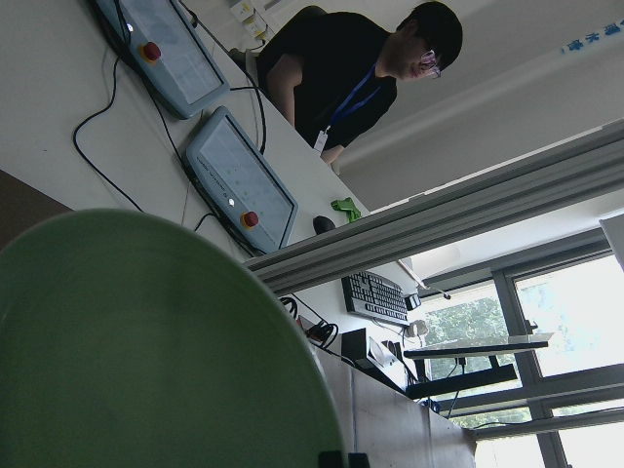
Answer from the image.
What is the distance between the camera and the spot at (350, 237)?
50.2 cm.
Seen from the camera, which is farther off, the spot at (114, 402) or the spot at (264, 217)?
The spot at (264, 217).
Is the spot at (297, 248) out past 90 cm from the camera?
Nope.
